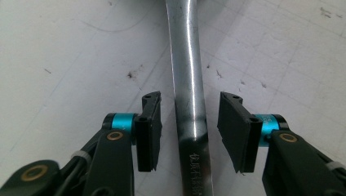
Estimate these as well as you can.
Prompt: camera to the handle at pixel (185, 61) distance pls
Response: Looks like 99 millimetres.

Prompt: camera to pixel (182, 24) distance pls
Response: Looks like 107 millimetres.

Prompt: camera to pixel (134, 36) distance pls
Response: Looks like 124 millimetres.

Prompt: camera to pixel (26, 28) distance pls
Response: Looks like 126 millimetres.

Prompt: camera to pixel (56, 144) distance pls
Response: Looks like 110 millimetres.

